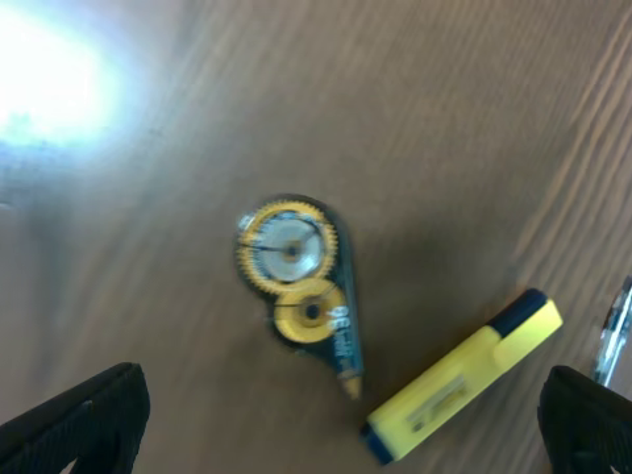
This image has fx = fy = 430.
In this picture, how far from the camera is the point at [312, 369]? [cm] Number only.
19.9
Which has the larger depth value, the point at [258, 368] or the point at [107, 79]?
point at [258, 368]
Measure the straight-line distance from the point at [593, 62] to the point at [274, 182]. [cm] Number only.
17.5
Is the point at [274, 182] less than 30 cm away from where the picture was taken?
Yes
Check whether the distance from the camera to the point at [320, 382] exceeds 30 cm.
No
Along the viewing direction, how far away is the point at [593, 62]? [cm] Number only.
21.0
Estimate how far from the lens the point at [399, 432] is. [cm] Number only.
20.1
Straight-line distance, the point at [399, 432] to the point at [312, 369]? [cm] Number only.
5.2
